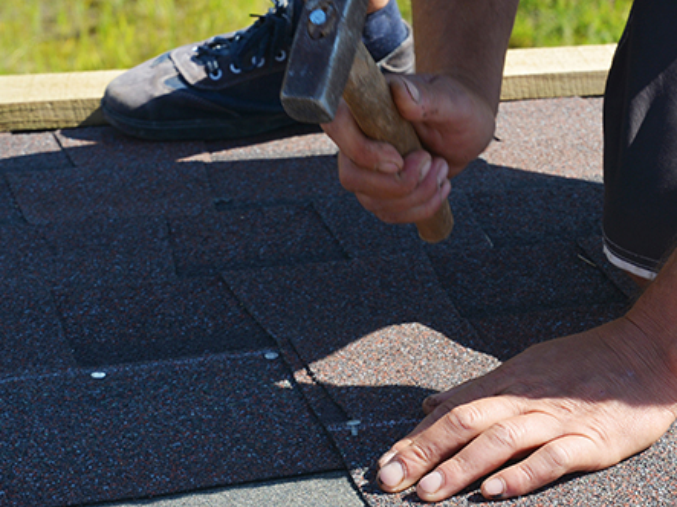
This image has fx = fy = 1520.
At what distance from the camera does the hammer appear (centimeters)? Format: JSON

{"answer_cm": 97.0}

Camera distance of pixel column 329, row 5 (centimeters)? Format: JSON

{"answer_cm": 96.4}

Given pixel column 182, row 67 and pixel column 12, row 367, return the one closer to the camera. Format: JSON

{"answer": "pixel column 12, row 367"}

